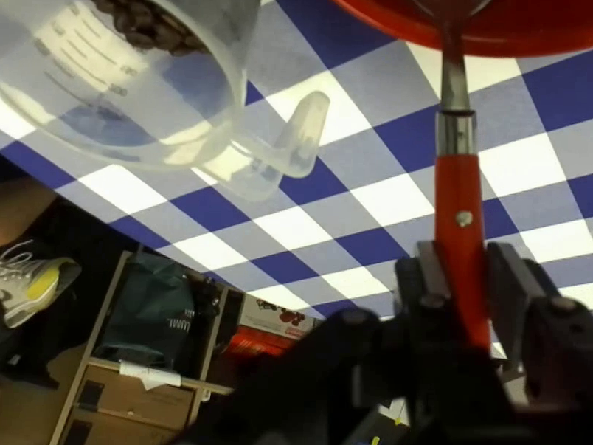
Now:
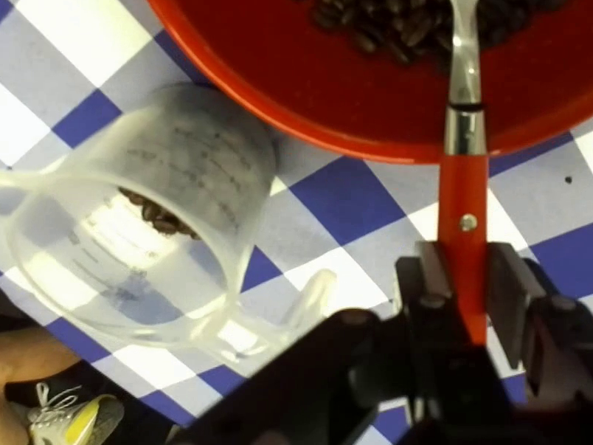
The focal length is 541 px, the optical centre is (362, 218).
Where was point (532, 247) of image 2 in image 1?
[527, 76]
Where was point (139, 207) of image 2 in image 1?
[109, 16]
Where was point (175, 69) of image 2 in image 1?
out of view
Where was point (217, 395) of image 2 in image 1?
[191, 221]
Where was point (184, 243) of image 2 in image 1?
[159, 61]
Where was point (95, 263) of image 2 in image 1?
[68, 77]
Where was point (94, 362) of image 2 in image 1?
[59, 189]
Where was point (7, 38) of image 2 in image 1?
out of view
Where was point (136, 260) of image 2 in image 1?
[112, 76]
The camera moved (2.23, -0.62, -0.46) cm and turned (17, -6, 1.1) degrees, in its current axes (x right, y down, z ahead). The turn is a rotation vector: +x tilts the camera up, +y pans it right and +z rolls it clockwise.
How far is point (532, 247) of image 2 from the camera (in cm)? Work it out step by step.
Same point in image 1: (527, 76)
Lens distortion: small
With the camera's turn undone = (527, 76) rotated by (-17, 6, -1.1) degrees = (583, 234)
Parallax in x = 583 - 532 = 51 px
Pixels from centre = 583 - 362 = 221 px
Depth = (focal length * move right - pixels from centre * move ahead) / parallax = (541 * 2.23 - 221 * (-0.46)) / 51 = (1206.43 - (-101.66)) / 51 = 1308.09 / 51 = 25.6 cm
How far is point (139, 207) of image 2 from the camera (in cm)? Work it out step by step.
Same point in image 1: (109, 16)
Lens distortion: small
With the camera's turn undone = (109, 16) rotated by (-17, 6, -1.1) degrees = (186, 193)
Parallax in x = 186 - 139 = 47 px
Pixels from centre = 186 - 362 = -176 px
Depth = (focal length * move right - pixels from centre * move ahead) / parallax = (541 * 2.23 - (-176) * (-0.46)) / 47 = (1206.43 - 80.96) / 47 = 1125.47 / 47 = 23.9 cm
